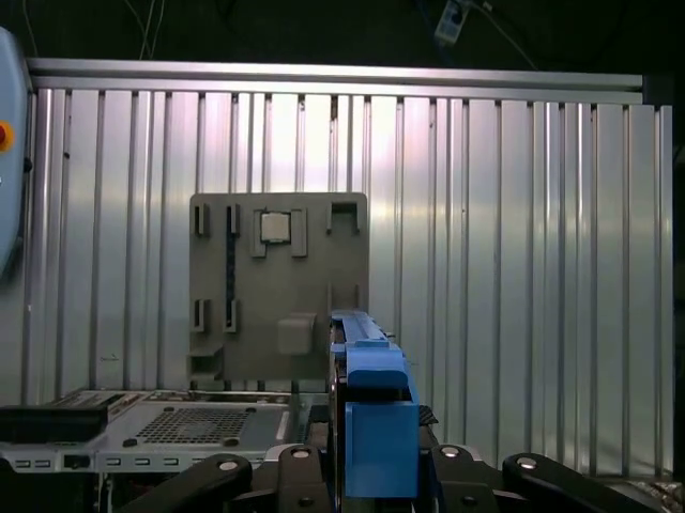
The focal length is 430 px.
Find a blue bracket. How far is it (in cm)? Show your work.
Position in the image: (381, 428)
Edges: (345, 407), (417, 400)
Size in the image = √((417 - 345)² + (407 - 400)²) = 72 px
Real size ≈ 2.1 cm
Depth = focal length · real size / size in the image = 430 · 2.1 / 72 = 12.5 cm
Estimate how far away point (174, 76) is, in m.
0.51
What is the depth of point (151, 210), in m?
0.51
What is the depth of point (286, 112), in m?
0.51
